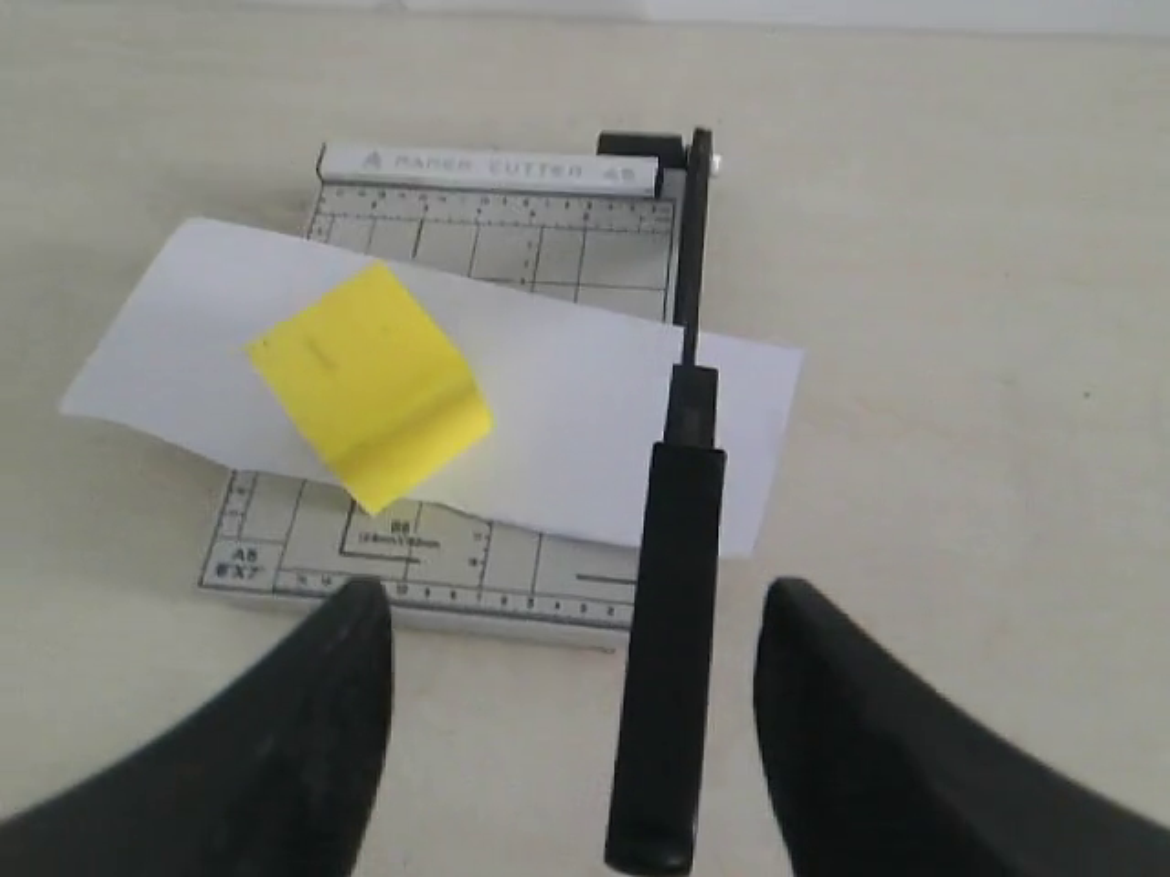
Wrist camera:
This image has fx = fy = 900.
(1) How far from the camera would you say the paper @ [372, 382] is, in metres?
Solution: 0.327 m
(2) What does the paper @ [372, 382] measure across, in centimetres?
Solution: 6.2 cm
